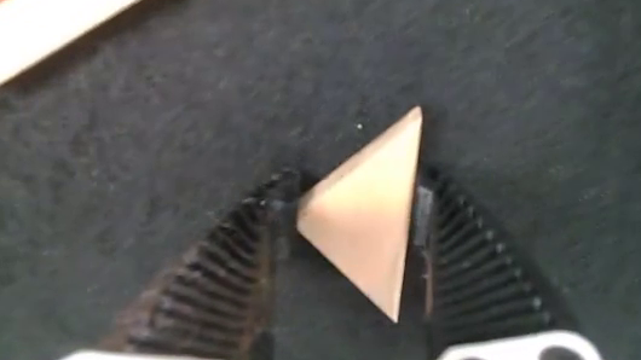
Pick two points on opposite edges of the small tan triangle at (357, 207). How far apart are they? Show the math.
True size ~ 2.4 cm
Endpoints: (300, 200), (410, 214)
Apparent size = sqrt((410 - 300)**2 + (214 - 200)**2) = 111 px
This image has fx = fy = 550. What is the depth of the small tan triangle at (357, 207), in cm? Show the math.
Distance from the camera = focal length * true size / apparent size = 550 * 2.4 / 111 = 11.9 cm
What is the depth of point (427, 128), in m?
0.12
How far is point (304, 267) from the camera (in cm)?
13.1
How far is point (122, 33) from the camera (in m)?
0.11
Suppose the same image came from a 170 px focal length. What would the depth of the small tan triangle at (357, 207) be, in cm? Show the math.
Distance from the camera = focal length * true size / apparent size = 170 * 2.4 / 111 = 3.7 cm
